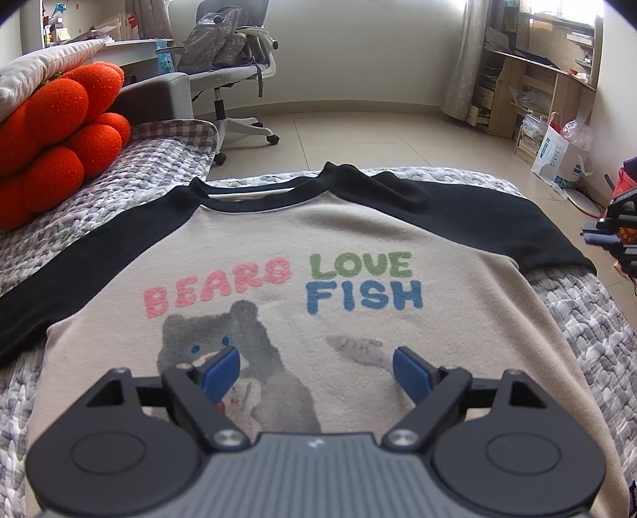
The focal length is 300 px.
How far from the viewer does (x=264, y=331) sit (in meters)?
0.18

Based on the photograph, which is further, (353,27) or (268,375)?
(353,27)

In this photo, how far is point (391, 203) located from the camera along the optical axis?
0.28 meters

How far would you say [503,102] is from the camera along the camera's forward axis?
1613 mm

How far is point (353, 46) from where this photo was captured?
1.63 metres

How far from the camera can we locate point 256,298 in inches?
7.93

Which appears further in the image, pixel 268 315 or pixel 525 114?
pixel 525 114

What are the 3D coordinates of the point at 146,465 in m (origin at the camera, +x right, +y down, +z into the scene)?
(-0.036, 0.039, 0.047)

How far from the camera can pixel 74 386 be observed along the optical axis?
0.14 m

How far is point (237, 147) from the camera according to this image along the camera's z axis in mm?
1488

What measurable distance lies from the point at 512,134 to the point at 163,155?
8.080ft

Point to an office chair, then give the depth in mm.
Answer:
(234, 76), 1088 mm

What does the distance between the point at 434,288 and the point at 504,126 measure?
241.7 cm

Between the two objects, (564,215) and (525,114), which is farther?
(525,114)

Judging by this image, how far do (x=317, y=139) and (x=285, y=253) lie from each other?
152.0 centimetres

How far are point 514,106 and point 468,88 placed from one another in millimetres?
396

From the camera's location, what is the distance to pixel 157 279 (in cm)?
21.2

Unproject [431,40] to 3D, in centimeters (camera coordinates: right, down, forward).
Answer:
(88.4, -183.1, 157.6)
